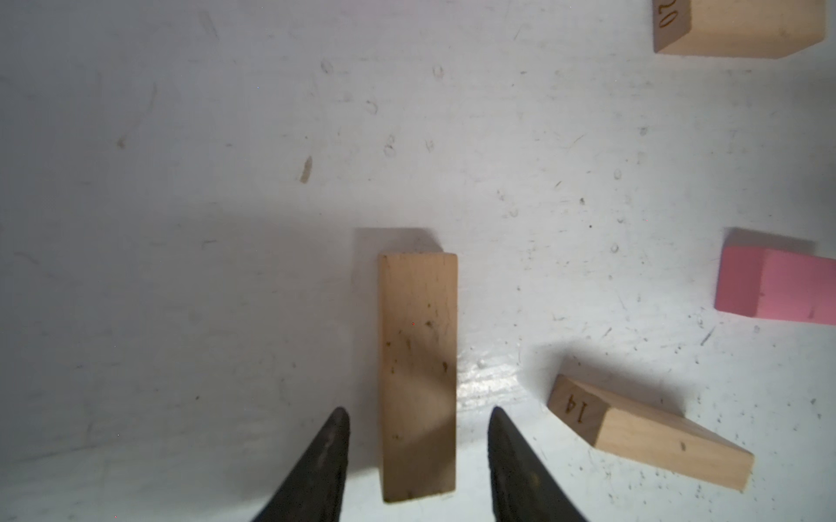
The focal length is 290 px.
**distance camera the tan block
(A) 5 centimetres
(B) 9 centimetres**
B

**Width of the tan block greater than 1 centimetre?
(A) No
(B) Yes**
B

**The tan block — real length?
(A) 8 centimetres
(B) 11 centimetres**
A

